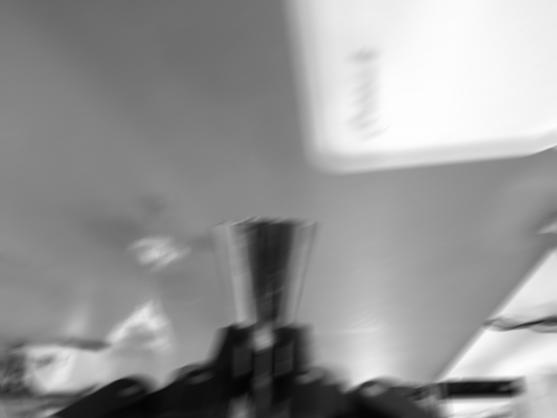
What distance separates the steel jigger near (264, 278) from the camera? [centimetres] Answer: 13.7 centimeters
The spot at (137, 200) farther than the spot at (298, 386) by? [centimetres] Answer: 32.2 centimeters
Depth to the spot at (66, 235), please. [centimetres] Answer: 50.5 centimeters
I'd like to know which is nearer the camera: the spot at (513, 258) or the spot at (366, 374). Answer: the spot at (513, 258)
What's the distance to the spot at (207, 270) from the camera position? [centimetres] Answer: 59.1 centimeters
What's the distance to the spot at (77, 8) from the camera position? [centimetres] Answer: 25.2 centimeters
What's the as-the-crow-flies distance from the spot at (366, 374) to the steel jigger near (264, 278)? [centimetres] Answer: 131.6 centimeters
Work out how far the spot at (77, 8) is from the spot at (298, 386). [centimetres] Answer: 26.5 centimeters
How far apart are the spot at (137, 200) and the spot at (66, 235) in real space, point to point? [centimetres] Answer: 14.6 centimeters
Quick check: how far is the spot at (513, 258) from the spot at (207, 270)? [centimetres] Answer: 44.8 centimeters
